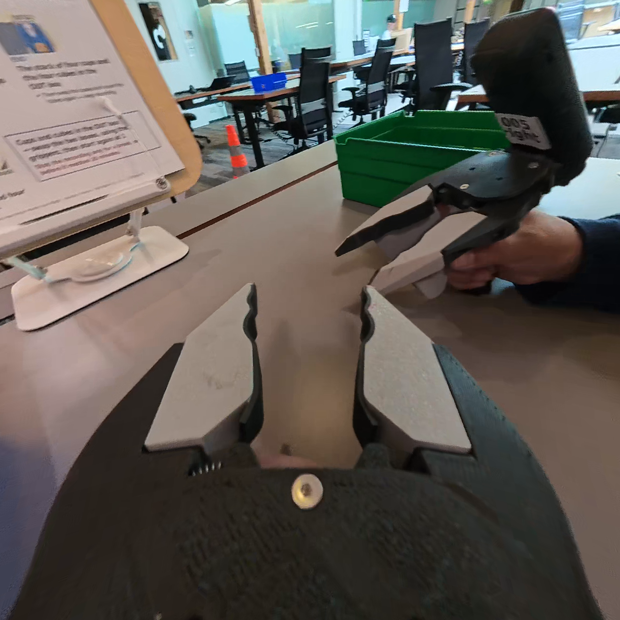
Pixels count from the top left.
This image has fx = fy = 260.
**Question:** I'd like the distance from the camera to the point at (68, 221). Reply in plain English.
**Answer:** Depth: 25.8cm.

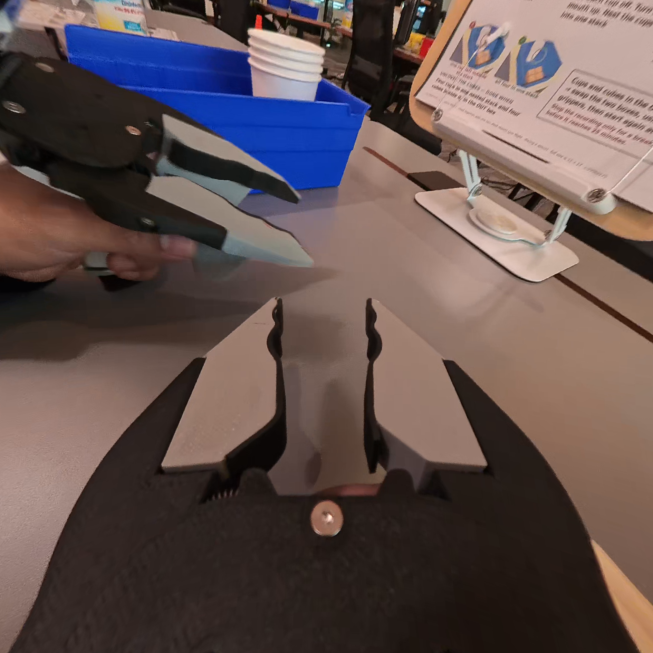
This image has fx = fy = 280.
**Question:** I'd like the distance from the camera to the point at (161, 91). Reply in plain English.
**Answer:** Depth: 23.1cm.

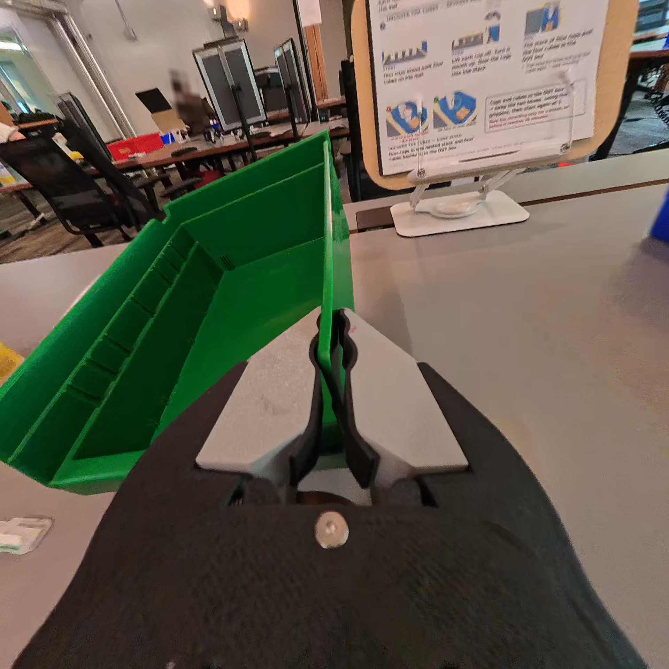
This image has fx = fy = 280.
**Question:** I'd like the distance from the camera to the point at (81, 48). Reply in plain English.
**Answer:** Depth: 474.7cm.

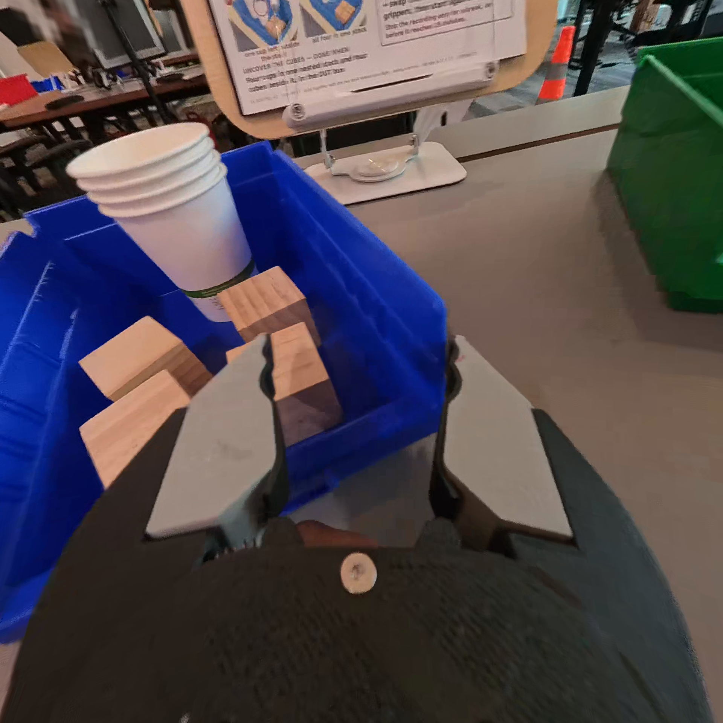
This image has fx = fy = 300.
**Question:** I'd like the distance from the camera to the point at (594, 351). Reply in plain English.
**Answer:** Depth: 21.2cm.

